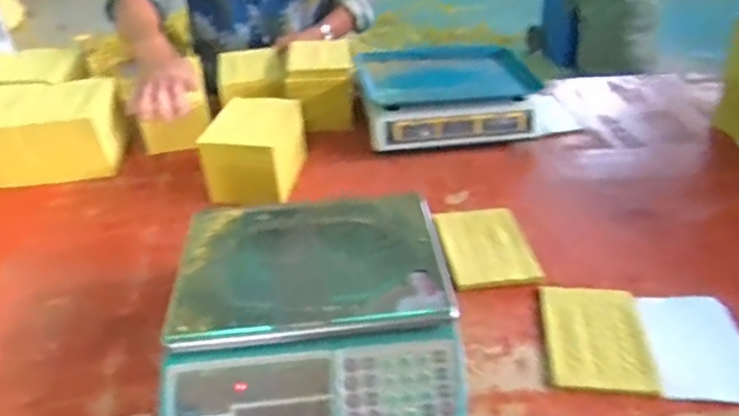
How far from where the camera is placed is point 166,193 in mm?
929

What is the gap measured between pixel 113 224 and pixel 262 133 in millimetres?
263

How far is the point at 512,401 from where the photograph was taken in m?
0.610

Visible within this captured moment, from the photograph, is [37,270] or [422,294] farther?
[37,270]

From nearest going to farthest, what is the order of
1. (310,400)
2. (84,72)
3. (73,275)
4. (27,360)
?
1. (310,400)
2. (27,360)
3. (73,275)
4. (84,72)

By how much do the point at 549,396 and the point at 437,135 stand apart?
51.6 centimetres

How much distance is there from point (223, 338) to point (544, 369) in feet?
1.165

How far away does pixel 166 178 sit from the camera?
974 mm

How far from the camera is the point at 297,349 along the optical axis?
0.568 metres

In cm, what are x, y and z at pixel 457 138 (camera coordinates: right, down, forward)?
(15.8, -12.4, 101.6)

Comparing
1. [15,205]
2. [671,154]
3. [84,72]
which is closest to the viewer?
[15,205]

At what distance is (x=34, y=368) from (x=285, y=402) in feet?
1.029

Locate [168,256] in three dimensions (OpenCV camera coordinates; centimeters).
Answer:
(-27.8, 6.8, 80.9)

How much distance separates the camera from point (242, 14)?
1292 mm

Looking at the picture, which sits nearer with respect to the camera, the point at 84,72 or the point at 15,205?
the point at 15,205

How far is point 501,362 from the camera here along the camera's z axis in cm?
65.4

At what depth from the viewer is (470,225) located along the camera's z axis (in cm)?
82.7

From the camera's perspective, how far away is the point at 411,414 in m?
0.555

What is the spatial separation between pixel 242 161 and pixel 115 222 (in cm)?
21.0

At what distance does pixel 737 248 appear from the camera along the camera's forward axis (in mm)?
805

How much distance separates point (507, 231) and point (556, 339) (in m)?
0.198

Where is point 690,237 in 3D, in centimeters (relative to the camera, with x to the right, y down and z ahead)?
(49.2, 4.6, 85.6)

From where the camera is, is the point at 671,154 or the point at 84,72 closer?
the point at 671,154
